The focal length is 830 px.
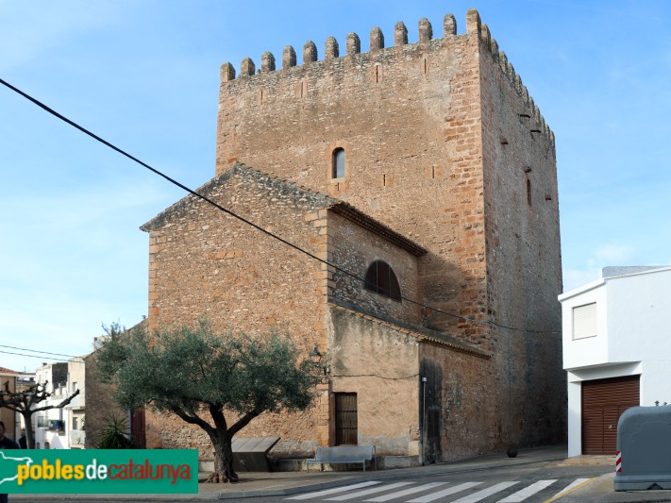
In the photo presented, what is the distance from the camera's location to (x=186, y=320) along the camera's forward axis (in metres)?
22.8

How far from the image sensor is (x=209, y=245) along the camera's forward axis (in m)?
22.8

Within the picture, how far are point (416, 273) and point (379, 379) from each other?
23.6ft

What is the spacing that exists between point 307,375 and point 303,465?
3183mm

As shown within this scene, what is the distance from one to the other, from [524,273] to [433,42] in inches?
353

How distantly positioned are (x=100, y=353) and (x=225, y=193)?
5609mm

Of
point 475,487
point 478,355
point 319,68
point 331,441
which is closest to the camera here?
point 475,487

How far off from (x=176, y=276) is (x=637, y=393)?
1268 centimetres

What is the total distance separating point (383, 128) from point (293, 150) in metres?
3.44

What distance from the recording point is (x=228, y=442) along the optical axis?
17893mm

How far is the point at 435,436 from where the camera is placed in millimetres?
21172

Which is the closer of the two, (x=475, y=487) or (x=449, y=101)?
(x=475, y=487)

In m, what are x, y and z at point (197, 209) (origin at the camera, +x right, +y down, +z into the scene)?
(-3.83, -1.18, 23.19)

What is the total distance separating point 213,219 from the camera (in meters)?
22.9

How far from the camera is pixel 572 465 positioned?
64.6 ft

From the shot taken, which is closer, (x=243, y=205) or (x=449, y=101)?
(x=243, y=205)

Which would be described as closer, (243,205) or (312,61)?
(243,205)

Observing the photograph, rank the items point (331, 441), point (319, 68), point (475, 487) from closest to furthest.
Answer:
1. point (475, 487)
2. point (331, 441)
3. point (319, 68)

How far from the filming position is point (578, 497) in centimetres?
1316

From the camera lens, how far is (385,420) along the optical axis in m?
20.5

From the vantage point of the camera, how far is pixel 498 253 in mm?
27772

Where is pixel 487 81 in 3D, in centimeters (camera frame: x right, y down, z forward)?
(517, -578, 2822)

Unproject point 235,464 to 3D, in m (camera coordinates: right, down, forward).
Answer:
(-2.50, 5.34, 20.87)
